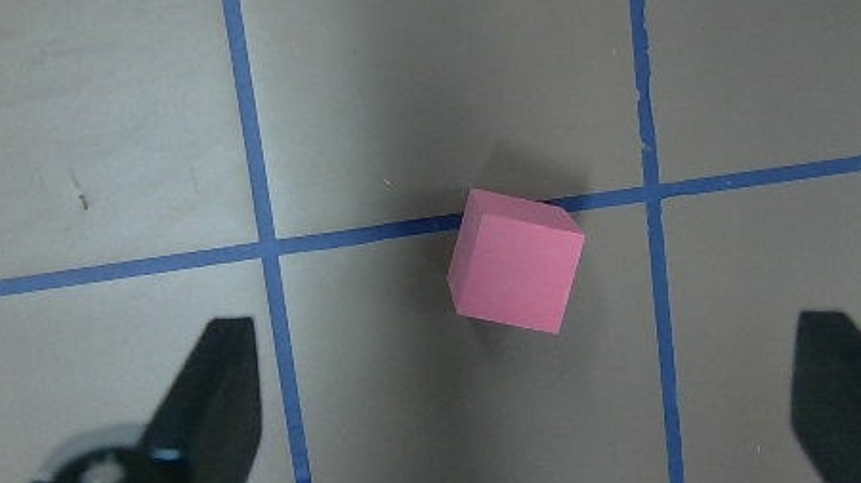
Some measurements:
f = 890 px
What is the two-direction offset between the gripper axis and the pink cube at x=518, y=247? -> Right 1.4 cm, down 9.9 cm.
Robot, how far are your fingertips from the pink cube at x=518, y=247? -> Roughly 32.9 cm.
